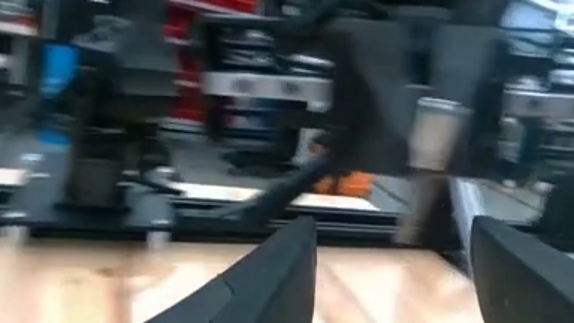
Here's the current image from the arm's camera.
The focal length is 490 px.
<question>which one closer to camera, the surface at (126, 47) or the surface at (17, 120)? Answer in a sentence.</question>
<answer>Depth-wise, of the surface at (126, 47) and the surface at (17, 120), the nearer is the surface at (126, 47).</answer>
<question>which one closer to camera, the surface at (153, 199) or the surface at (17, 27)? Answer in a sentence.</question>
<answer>Depth-wise, of the surface at (153, 199) and the surface at (17, 27), the nearer is the surface at (153, 199).</answer>
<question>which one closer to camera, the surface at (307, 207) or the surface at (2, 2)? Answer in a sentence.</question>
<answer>Depth-wise, of the surface at (307, 207) and the surface at (2, 2), the nearer is the surface at (307, 207).</answer>
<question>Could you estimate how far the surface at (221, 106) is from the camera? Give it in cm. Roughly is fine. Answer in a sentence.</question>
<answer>In this image, the depth of the surface at (221, 106) is roughly 21 cm.</answer>
